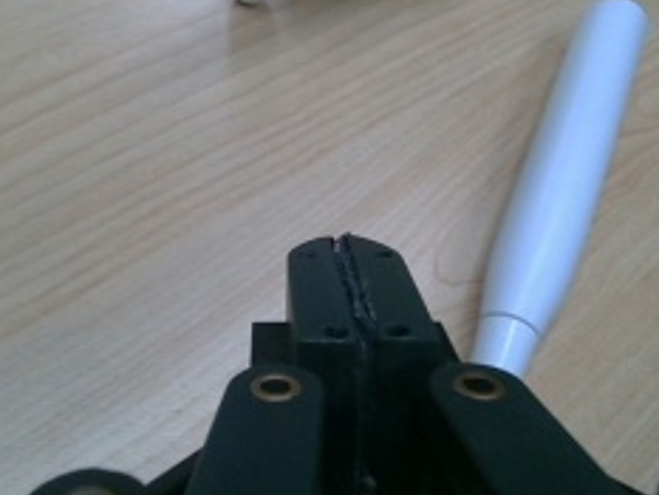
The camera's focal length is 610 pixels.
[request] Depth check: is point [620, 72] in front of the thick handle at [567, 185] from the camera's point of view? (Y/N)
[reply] N
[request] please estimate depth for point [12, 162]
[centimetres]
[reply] 17.9 cm
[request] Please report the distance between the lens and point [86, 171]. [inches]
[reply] 7.2 in
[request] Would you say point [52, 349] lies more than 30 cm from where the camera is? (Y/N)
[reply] N
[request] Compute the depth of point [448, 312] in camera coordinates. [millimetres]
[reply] 182 mm
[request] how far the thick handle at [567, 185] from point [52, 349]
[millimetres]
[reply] 153 mm
